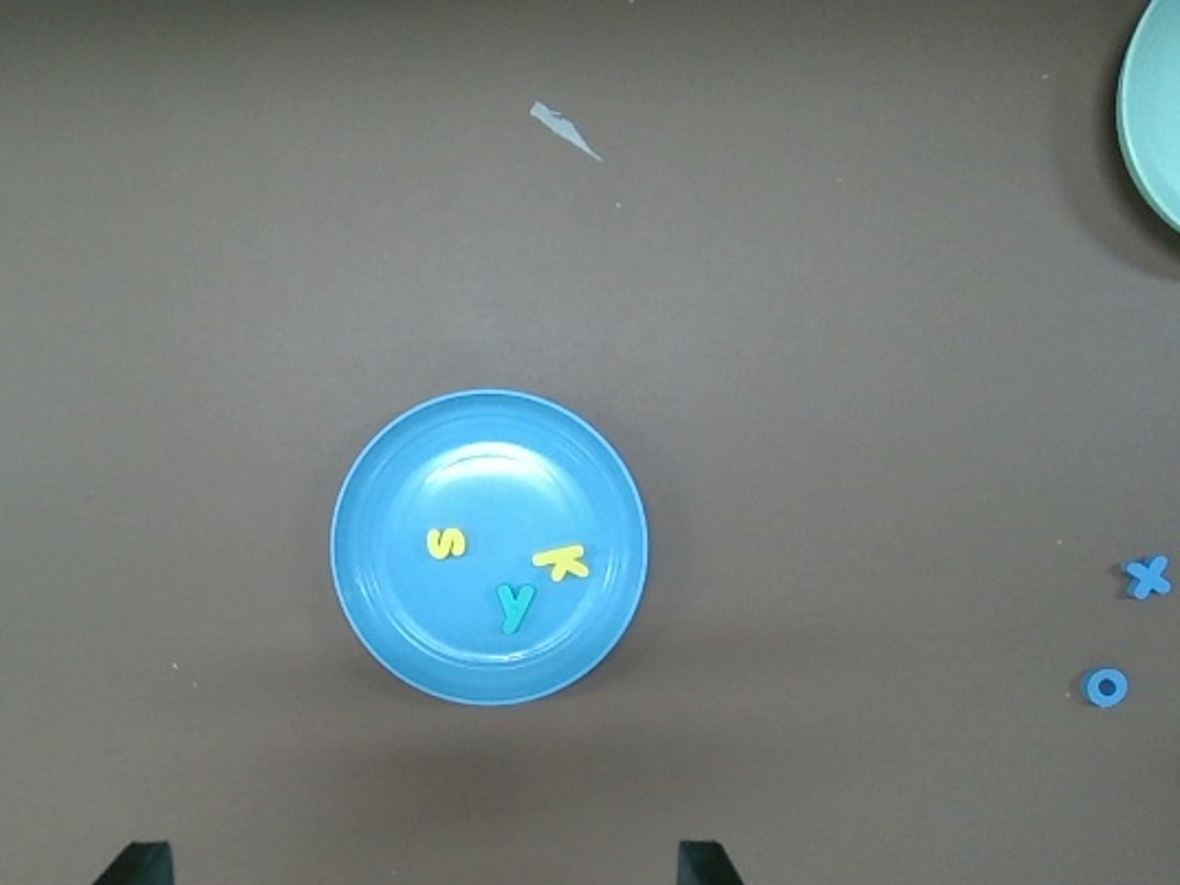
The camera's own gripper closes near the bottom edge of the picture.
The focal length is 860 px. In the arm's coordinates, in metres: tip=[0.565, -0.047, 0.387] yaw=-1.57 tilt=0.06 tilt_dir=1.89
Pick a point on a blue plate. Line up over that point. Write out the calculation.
Blue plate: at (487, 544)
Where the gripper would land: (500, 570)
Gap right in the image ≈ -0.008 m
Gap up in the image ≈ 0.017 m
Image right, in the arm's axes = (cos(yaw), sin(yaw)) = (cos(-1.57), sin(-1.57)) = (0.001, -1.000)
Image up, in the arm's axes = (-sin(yaw), cos(yaw)) = (1.000, 0.001)
Move = gap right × image right + gap up × image up = -0.008 × (0.001, -1.000) + 0.017 × (1.000, 0.001) = (0.017, 0.008) m
New position = tip + move = (0.565, -0.047) + (0.017, 0.008) = (0.582, -0.039) m
Distance to move = √(0.017² + 0.008²) = 0.019 m
Lined up to begin with (within 0.02 m)? 0.019 < 0.02, so yes
